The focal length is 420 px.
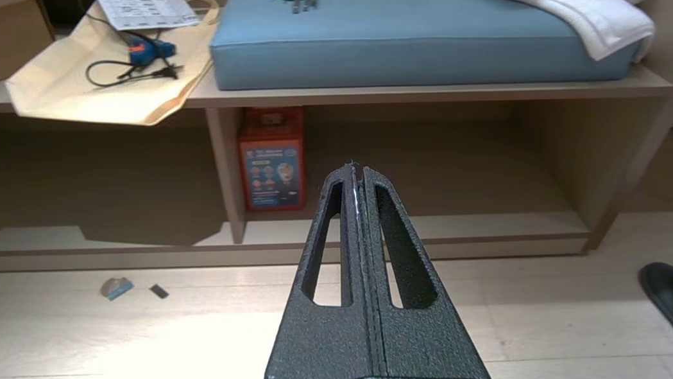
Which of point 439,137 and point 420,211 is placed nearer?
point 420,211

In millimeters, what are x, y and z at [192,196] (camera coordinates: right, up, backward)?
(-357, -17, -1019)

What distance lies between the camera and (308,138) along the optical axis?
1220 mm

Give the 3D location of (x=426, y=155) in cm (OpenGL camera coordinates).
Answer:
(24.8, 9.4, -116.4)

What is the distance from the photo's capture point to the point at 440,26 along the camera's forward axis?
0.69 metres

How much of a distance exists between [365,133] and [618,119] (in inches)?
24.37

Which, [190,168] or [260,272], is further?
[190,168]

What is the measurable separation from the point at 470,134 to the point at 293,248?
2.166 feet

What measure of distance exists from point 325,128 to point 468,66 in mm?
612

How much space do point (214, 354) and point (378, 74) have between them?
598 mm

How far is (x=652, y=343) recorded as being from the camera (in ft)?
2.70

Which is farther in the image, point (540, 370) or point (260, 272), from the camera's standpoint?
point (260, 272)

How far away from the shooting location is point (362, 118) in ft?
4.21

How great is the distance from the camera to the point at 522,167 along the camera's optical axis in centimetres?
112.5

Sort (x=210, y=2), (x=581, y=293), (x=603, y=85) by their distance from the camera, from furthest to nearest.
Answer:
(x=210, y=2) > (x=581, y=293) > (x=603, y=85)

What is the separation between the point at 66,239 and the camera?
907 millimetres

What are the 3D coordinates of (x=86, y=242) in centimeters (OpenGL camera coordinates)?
(-55.7, -11.7, -90.1)

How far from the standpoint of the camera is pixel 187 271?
0.94m

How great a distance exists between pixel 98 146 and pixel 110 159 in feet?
0.29

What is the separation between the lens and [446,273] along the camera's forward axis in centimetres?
94.6

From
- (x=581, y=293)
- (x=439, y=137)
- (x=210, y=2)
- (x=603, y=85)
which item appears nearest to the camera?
(x=603, y=85)

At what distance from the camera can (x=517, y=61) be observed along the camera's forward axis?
0.71 meters

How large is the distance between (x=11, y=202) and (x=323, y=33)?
89.7 centimetres
